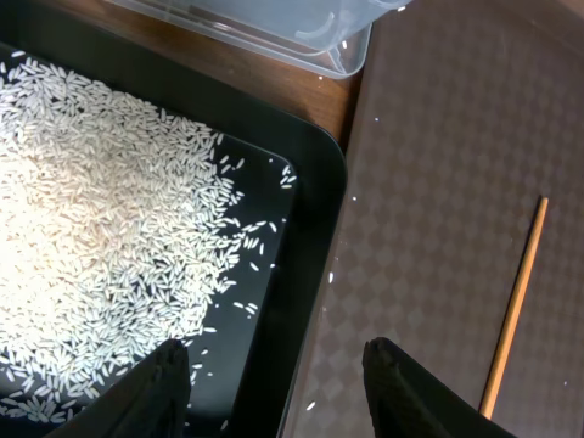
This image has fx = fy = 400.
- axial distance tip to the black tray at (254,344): 104 mm
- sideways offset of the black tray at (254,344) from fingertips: left 10 mm
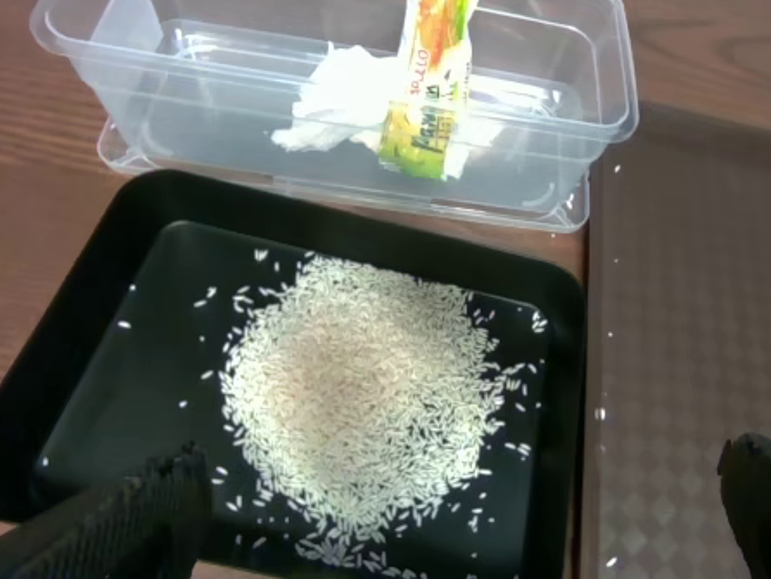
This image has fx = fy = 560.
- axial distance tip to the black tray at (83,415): 157 mm
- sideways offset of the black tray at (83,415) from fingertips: left 198 mm
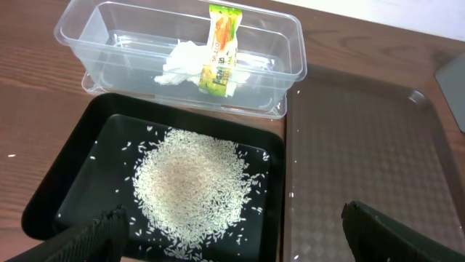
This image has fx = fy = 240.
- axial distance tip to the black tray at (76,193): 159 mm
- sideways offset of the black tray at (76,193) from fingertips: left 198 mm
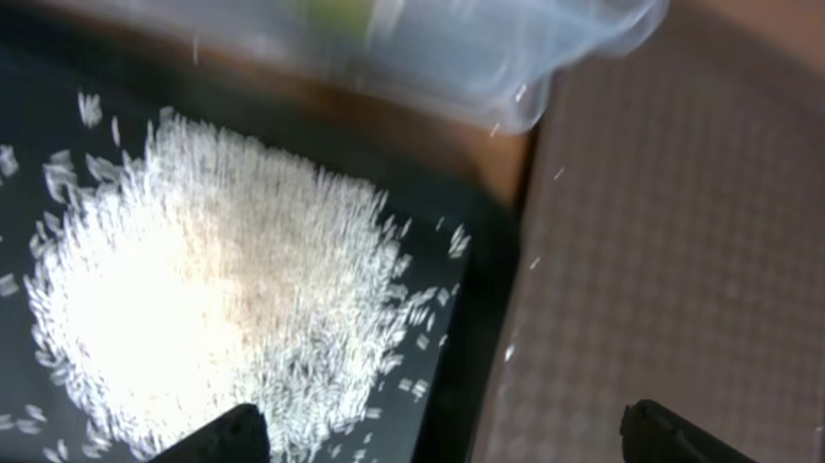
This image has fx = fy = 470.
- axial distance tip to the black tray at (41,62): 139 mm
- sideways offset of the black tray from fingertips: left 166 mm
